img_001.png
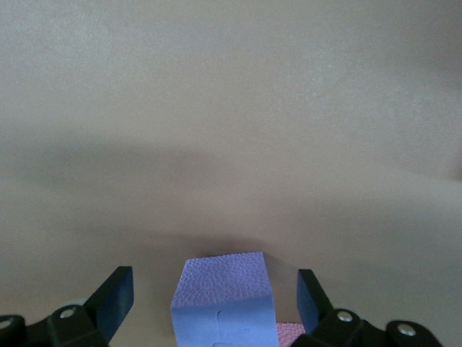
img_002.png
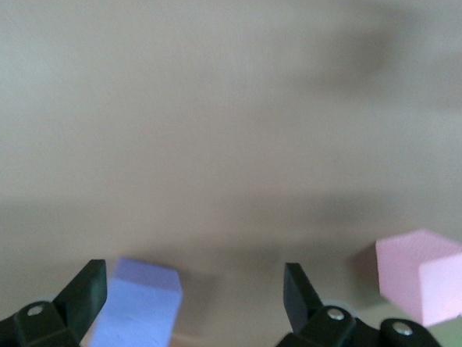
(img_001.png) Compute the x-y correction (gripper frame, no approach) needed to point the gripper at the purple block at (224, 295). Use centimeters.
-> 0.6 cm to the right, 0.2 cm down
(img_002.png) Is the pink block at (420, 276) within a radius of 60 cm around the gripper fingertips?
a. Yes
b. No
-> a
